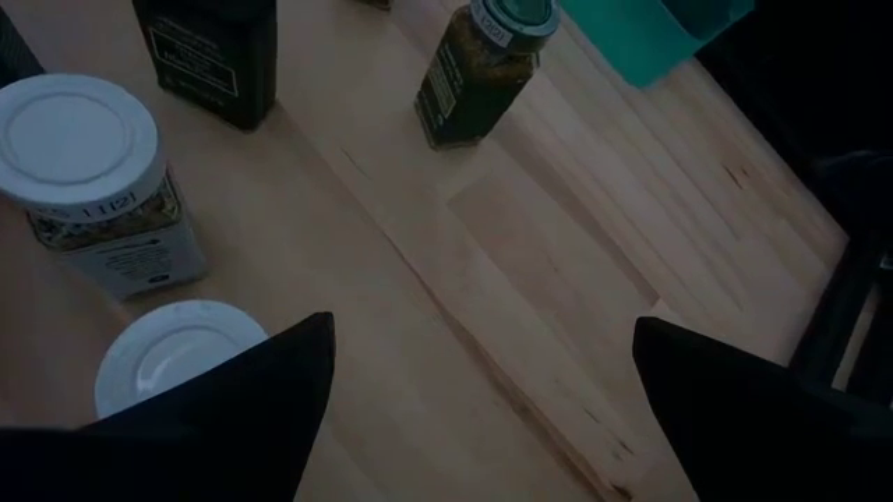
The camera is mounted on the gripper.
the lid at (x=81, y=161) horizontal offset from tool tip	11.9cm to the left
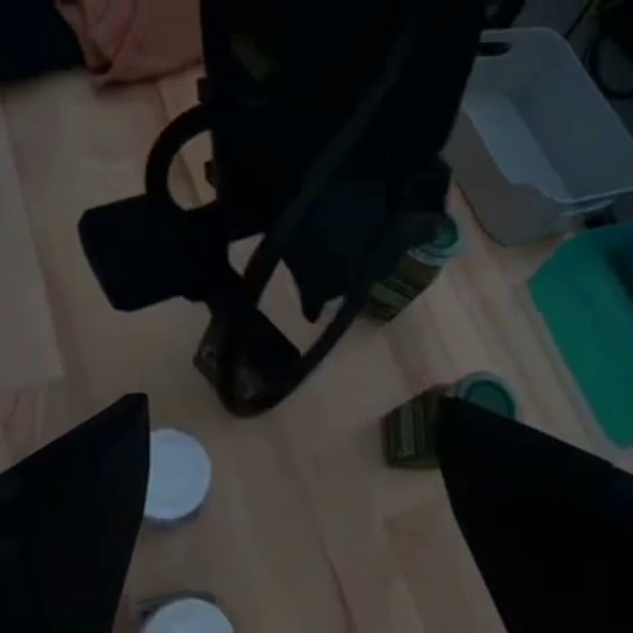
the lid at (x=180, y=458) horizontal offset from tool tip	4.6cm to the left
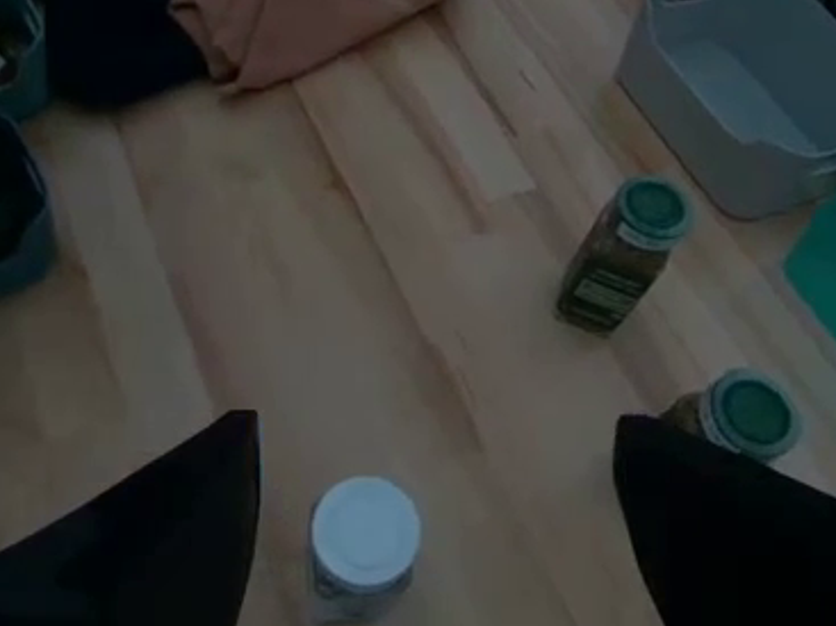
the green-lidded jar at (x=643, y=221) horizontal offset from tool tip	13.3cm to the right
